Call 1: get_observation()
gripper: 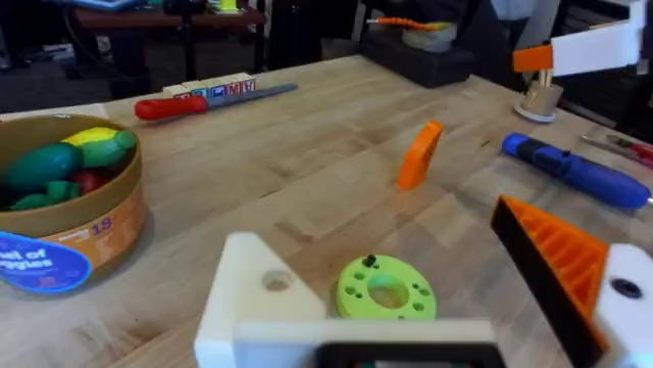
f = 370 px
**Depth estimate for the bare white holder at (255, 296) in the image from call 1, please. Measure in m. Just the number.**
0.103

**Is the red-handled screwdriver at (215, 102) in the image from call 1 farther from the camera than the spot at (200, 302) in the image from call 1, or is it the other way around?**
red-handled screwdriver at (215, 102) in the image from call 1

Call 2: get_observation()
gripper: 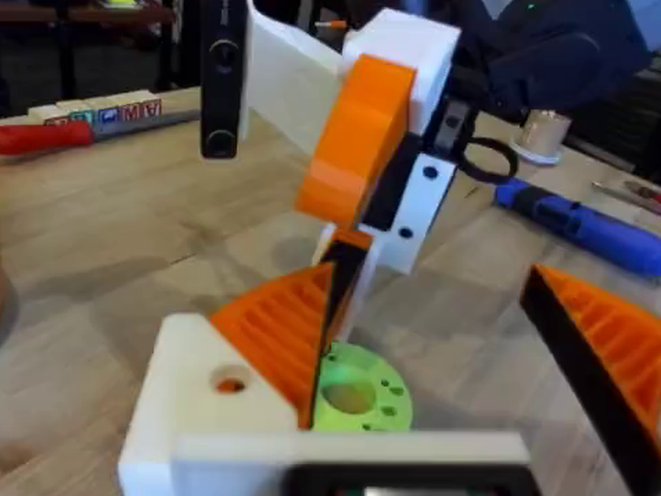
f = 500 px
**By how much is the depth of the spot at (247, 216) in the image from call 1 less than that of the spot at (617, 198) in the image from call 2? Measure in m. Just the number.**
0.365

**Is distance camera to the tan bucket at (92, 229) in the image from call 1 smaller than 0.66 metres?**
Yep.

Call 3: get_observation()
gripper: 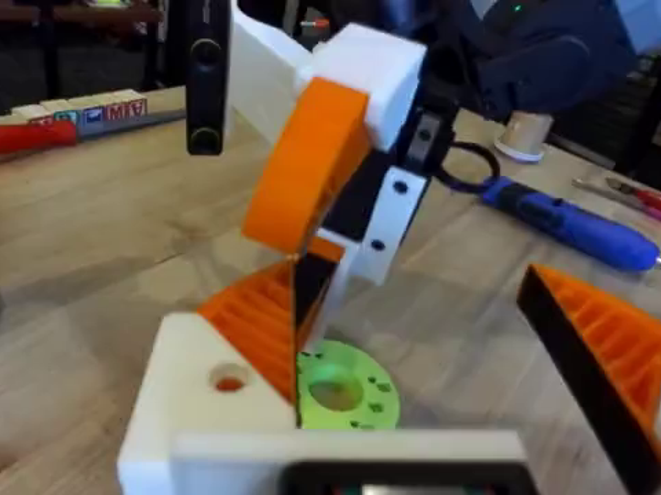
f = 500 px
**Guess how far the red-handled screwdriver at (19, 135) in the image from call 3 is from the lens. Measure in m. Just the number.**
0.486

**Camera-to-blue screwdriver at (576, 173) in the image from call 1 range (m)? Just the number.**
0.552

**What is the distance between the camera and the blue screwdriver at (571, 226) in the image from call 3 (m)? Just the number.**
0.604

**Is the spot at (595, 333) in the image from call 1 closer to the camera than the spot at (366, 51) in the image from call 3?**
Yep.

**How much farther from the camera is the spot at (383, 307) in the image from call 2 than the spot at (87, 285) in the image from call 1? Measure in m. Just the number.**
0.128

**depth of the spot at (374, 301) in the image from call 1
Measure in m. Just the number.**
0.341

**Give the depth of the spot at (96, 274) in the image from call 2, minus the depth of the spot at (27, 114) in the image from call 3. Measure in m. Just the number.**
-0.123

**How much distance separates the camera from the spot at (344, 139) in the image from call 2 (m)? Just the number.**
0.155

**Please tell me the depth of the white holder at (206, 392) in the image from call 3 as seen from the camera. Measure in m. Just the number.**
0.103

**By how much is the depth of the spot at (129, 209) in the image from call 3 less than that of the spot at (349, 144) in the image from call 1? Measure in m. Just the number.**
0.104

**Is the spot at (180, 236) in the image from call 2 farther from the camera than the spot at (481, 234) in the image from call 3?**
Nope.

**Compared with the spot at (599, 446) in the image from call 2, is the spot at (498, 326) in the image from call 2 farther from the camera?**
Yep.

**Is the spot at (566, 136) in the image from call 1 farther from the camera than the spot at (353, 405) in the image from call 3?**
Yep.

